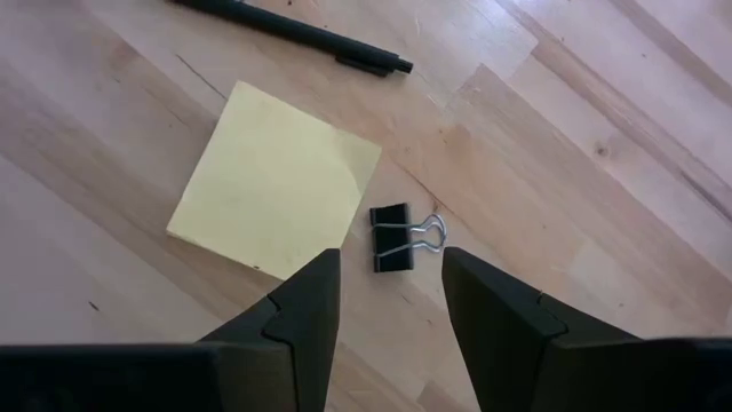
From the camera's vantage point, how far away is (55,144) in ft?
0.55

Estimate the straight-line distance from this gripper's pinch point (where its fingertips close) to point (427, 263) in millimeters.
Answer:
89

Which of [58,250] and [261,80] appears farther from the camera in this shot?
[261,80]

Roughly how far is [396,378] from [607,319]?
129 millimetres

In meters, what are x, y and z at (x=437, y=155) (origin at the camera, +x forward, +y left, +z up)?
(0.208, -0.041, 0.028)

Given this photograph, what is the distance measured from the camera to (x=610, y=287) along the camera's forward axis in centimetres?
21.6

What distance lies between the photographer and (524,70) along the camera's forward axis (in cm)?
23.3

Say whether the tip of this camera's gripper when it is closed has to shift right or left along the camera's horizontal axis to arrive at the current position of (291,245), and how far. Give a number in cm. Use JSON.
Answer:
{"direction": "left", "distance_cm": 4.4}

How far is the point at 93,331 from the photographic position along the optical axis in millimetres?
157

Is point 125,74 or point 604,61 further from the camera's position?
point 604,61

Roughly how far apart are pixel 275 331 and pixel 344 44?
0.579ft

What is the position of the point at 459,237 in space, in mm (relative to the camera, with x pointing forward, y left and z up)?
(201, -51, -17)

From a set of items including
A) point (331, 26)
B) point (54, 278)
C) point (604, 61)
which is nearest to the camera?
point (54, 278)

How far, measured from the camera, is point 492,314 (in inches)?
3.03

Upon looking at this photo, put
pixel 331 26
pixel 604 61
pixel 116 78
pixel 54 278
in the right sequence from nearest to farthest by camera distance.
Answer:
pixel 54 278
pixel 116 78
pixel 331 26
pixel 604 61

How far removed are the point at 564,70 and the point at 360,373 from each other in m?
0.22

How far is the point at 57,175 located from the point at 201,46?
9.1 cm

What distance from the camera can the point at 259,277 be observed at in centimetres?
17.5

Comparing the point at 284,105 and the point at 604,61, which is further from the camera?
the point at 604,61

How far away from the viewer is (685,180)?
0.24 m

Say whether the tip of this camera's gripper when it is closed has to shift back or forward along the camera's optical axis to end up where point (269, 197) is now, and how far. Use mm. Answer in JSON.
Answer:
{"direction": "forward", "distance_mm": 64}

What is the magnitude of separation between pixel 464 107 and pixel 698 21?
21.5cm

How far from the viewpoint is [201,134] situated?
0.598 feet

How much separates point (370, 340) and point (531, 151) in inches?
5.65

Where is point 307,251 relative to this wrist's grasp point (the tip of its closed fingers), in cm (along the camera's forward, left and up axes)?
(6.5, 3.7, -0.3)

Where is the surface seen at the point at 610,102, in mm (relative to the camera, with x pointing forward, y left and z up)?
(243, -162, 67)

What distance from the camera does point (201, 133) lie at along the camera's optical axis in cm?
18.2
